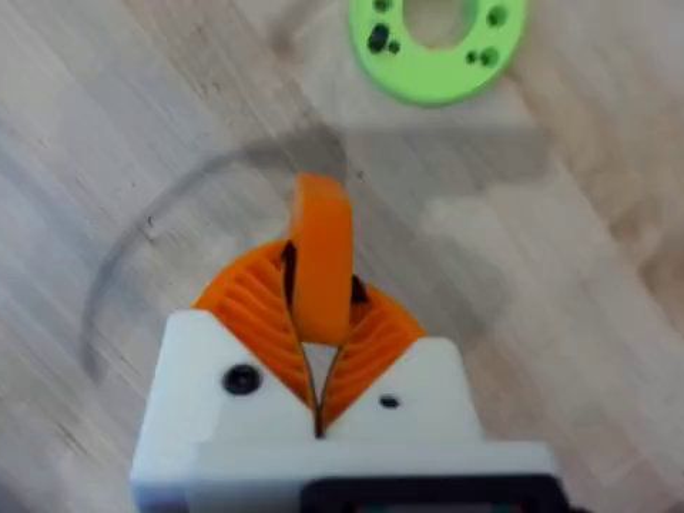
the spot at pixel (x=106, y=118) range from camera:
0.277 m
measured depth of the spot at pixel (x=346, y=183):
0.295 m
the spot at pixel (x=525, y=429) depth (from camera):
0.340 m
front-most of the spot at pixel (x=552, y=107), the spot at pixel (x=596, y=415):
the spot at pixel (x=552, y=107)
viewer distance to the spot at pixel (x=335, y=146):
0.290 m
